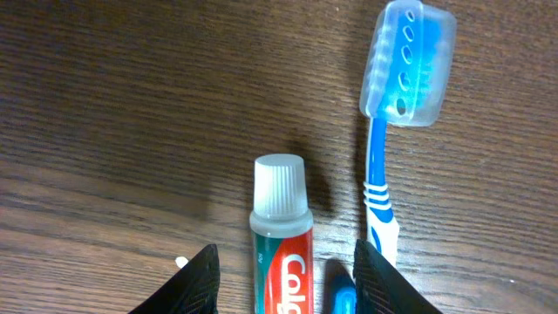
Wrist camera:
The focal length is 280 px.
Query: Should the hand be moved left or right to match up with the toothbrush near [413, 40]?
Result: Right, judging by the image.
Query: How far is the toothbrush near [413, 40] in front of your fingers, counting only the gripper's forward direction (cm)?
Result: Approx. 1.9 cm.
